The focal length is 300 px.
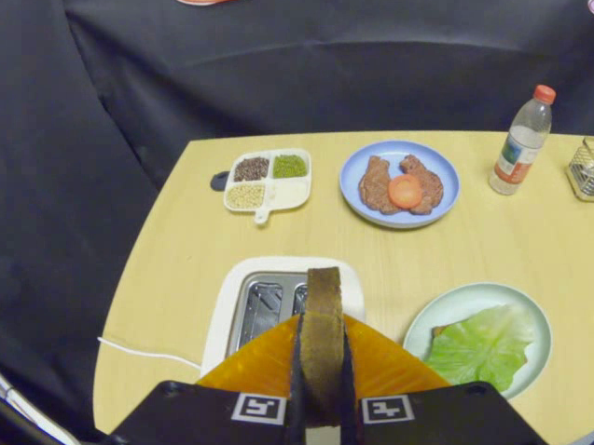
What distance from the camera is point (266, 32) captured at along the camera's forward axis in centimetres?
51.5

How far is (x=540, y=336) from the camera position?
0.873ft

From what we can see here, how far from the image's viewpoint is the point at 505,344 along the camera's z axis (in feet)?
0.921

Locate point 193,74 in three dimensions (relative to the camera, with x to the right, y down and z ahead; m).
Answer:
(-0.256, -0.387, 0.597)

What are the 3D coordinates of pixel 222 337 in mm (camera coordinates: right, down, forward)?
(-60, 104, 215)

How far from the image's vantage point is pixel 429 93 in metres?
0.611

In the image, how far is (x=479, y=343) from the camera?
0.964 feet

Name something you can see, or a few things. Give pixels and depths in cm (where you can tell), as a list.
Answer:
- bread slice (324, 330)
- cable (147, 355)
- leafy greens (480, 347): 29.0 cm
- toaster (246, 294): 24.7 cm
- divided tray (269, 182): 52.8 cm
- bottle (521, 141): 35.1 cm

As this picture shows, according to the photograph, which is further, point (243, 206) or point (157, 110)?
point (157, 110)

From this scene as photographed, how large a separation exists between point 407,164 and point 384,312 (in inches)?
12.07

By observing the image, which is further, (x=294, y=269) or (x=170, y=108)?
(x=170, y=108)

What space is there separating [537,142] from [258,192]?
47.7 centimetres

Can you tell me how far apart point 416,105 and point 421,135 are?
0.132 meters

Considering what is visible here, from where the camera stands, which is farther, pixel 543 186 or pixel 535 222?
pixel 543 186

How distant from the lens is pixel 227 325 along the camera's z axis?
8.73 inches

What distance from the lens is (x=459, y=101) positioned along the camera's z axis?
0.615 metres

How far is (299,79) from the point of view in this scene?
0.616 metres

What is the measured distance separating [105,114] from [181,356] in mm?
650
